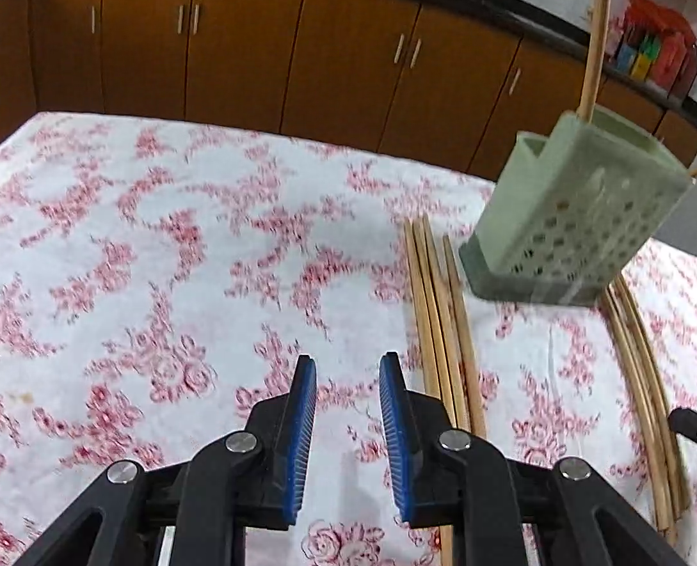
The holder seen at (574, 210) from the surface at (68, 439), distance? 302 millimetres.
depth of the holder seen at (574, 210) 211 millimetres.
Nearer to camera: the surface at (68, 439), or the surface at (49, 497)? The surface at (49, 497).
For this image, determine the depth of the surface at (339, 191). 310 millimetres.
Estimate the real-world distance between the surface at (339, 191) and the surface at (49, 497). 286 millimetres.
What depth would a depth sensor at the camera report for the surface at (150, 9)? 991 millimetres.
If I drew a straight line from the surface at (102, 138) to the surface at (647, 157), how long would it be? 431 millimetres.
